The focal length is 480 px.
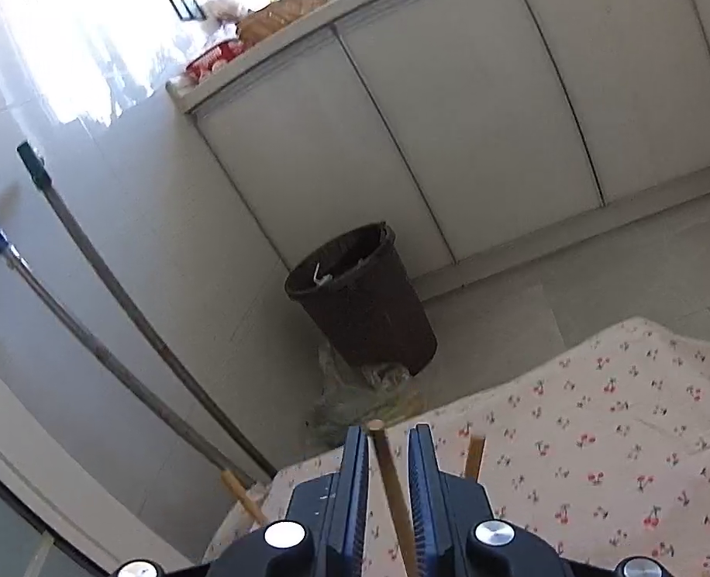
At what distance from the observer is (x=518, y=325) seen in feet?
3.303

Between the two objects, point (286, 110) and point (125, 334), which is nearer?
point (125, 334)

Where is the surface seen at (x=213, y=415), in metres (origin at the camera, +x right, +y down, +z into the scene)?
(-0.220, 0.191, 0.694)

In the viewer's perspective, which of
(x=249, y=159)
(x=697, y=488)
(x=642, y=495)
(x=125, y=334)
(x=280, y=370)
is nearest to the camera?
(x=697, y=488)

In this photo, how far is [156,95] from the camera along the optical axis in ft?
3.224

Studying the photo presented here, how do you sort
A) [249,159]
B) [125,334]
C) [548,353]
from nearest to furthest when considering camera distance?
[125,334], [548,353], [249,159]

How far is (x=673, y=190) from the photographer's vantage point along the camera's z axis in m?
0.993

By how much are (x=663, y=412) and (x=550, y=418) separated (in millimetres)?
111

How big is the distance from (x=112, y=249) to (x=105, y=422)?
0.970 ft

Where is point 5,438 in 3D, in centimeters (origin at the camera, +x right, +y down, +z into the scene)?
(-33.4, 13.2, 34.4)

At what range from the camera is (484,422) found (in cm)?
45.6

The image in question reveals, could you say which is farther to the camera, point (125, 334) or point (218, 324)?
point (218, 324)

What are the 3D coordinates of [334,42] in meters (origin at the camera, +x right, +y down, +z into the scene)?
(-0.052, -0.544, 0.955)

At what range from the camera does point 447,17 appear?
891mm

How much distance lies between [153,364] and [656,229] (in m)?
1.141

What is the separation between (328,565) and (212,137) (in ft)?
3.833

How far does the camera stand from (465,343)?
105.2cm

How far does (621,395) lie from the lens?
0.387 meters

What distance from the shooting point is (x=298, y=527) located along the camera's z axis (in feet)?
0.247

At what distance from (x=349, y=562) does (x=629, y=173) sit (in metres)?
1.183

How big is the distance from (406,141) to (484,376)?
1.788 feet

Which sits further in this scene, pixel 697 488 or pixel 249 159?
pixel 249 159

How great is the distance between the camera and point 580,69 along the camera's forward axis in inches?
35.20
